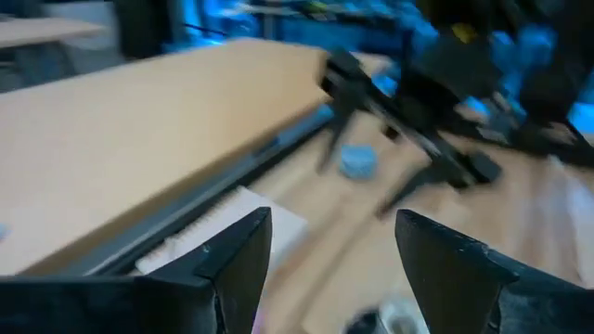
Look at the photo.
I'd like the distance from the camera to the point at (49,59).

2.223 m from the camera.

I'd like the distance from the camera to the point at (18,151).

0.548 m from the camera.

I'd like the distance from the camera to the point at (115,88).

0.833 m from the camera.

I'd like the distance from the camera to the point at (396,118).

0.272 m from the camera.

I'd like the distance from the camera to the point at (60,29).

1.916 m from the camera.

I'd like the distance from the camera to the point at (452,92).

0.219 m from the camera.

